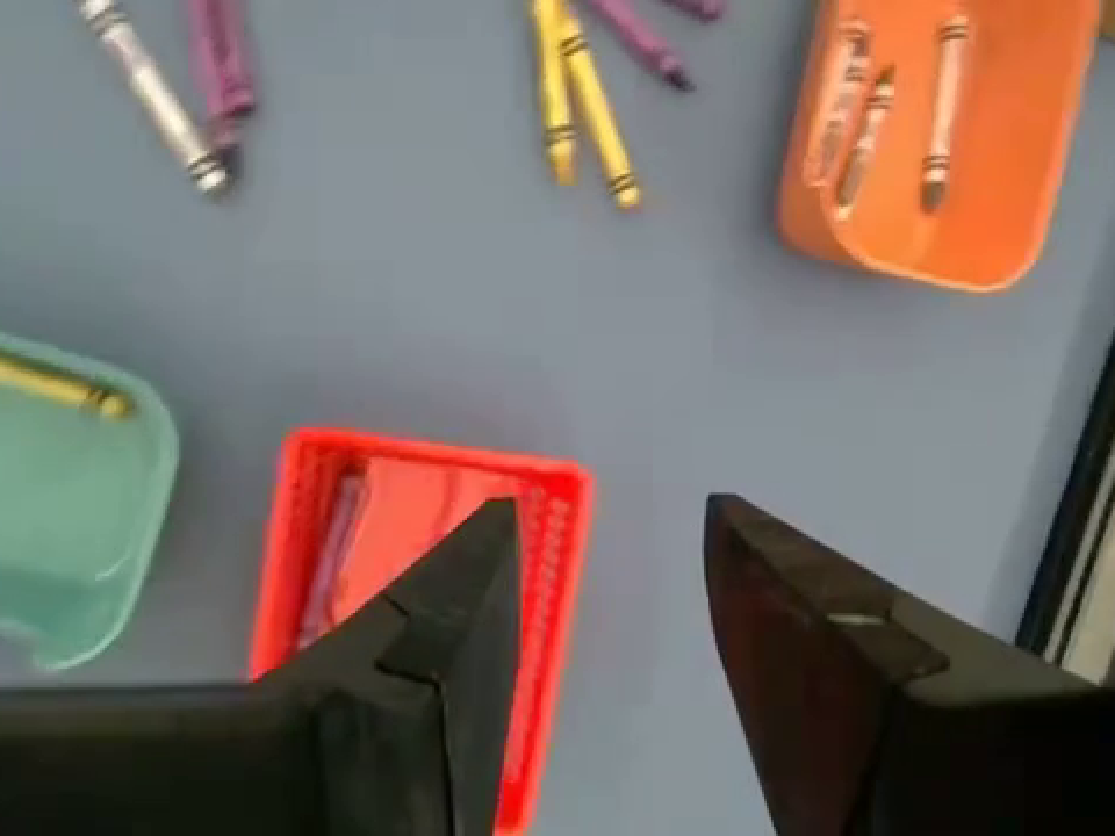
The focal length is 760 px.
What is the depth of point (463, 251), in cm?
32.2
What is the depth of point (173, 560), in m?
0.31
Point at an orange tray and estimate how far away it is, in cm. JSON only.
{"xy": [967, 247], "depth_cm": 34.6}
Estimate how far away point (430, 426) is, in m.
0.33
